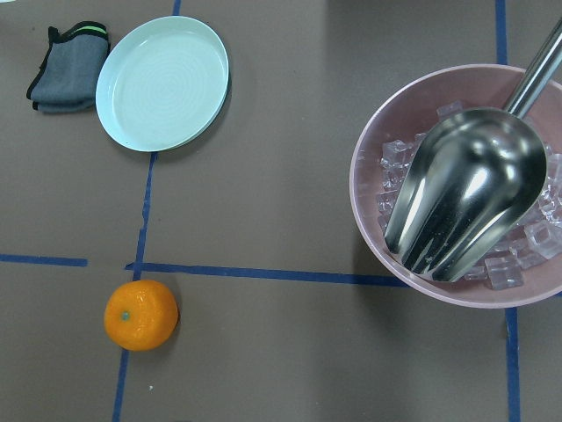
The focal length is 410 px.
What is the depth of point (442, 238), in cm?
34.5
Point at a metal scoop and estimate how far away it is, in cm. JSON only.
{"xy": [477, 173], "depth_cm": 33.2}
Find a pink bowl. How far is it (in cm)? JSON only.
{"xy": [407, 114], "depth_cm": 38.2}
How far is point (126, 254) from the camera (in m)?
0.49
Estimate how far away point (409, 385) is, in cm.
39.0
